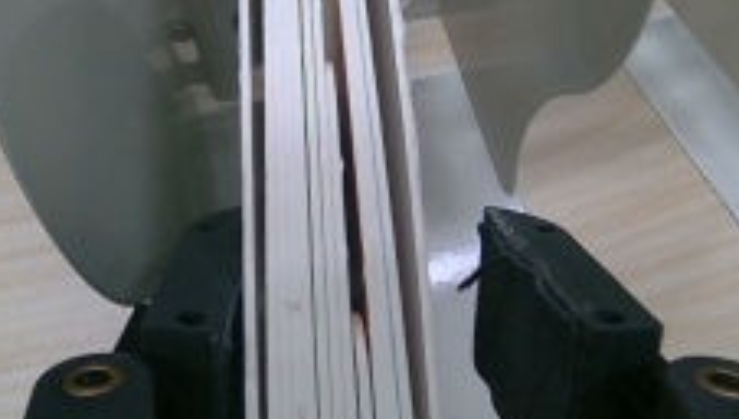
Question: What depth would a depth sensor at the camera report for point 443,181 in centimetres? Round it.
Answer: The camera is 23 cm from point 443,181.

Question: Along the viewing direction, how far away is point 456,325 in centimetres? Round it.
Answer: It's roughly 21 cm from the lens.

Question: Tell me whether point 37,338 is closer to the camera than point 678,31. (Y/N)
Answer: Y.

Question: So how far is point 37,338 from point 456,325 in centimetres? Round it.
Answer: Roughly 13 cm.

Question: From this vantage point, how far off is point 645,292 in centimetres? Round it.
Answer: The camera is 21 cm from point 645,292.

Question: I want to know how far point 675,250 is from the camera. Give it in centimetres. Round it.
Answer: About 22 cm from the camera.

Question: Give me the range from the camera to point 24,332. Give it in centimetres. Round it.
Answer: 21 cm or so.

